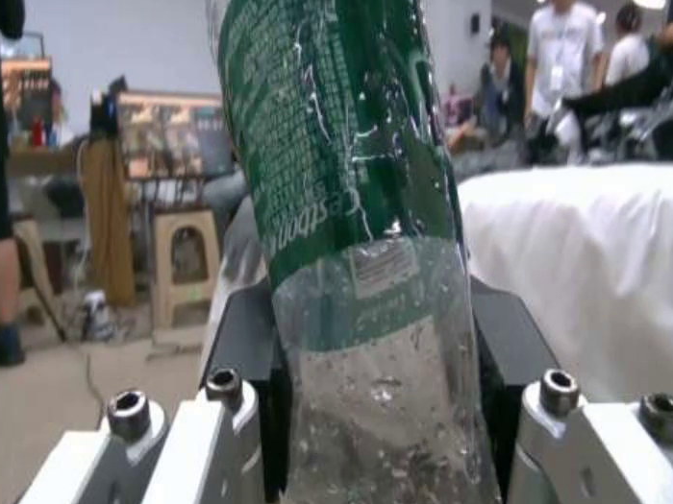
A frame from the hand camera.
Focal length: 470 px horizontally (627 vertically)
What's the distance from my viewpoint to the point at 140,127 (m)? 2.250 meters or so.
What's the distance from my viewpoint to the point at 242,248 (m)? 0.984 meters or so.
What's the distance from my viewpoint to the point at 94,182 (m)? 2.656 meters or so.
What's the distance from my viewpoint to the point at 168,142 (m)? 2.301 meters or so.
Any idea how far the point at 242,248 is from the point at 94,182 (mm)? Estimated: 2062 millimeters.
